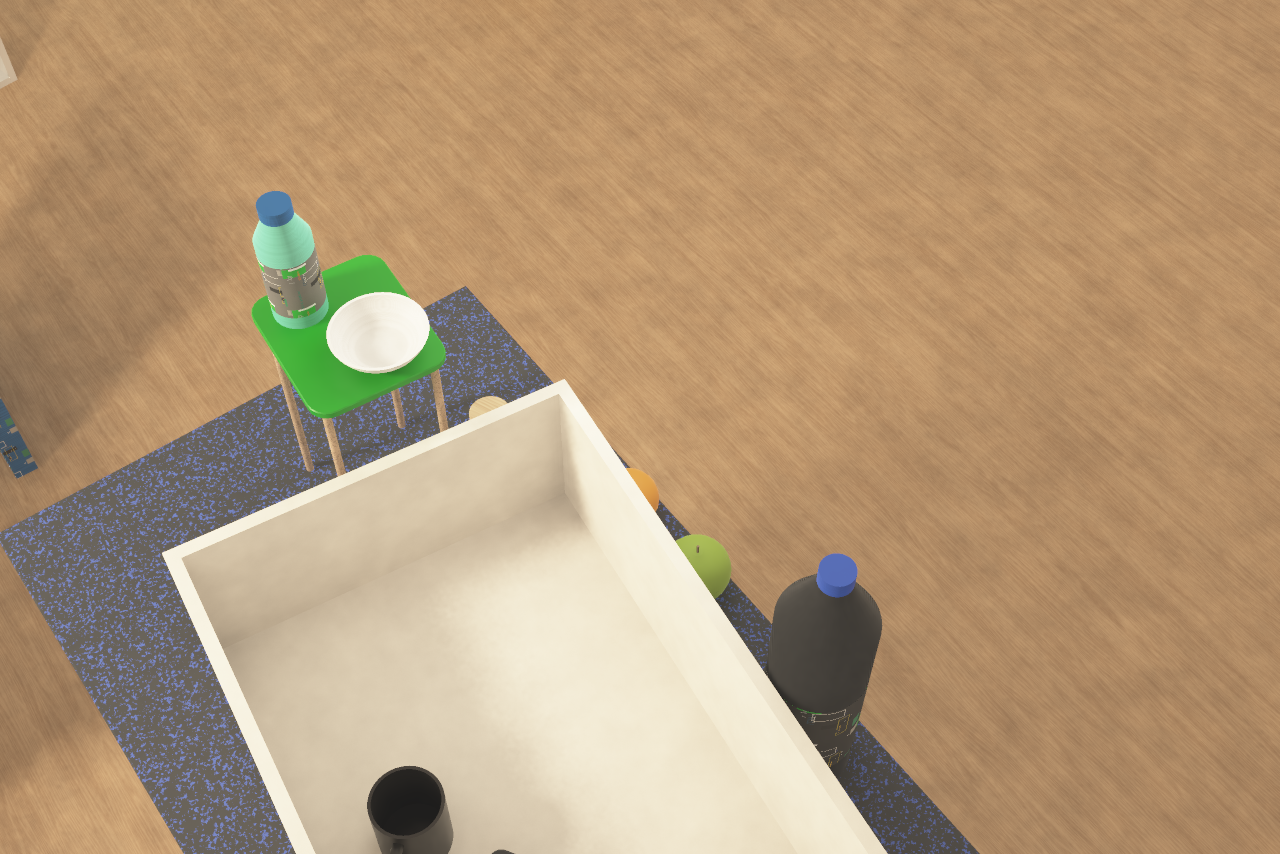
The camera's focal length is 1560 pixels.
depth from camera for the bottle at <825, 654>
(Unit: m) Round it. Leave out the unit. 1.2
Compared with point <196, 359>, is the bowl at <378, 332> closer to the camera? yes
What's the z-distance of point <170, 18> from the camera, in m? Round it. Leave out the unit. 3.1
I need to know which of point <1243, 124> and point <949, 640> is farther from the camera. point <1243, 124>
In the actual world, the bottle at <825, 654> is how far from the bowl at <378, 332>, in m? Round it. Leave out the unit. 0.5
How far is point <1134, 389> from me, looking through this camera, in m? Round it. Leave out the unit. 2.6
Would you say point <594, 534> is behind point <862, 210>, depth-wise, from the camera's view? no
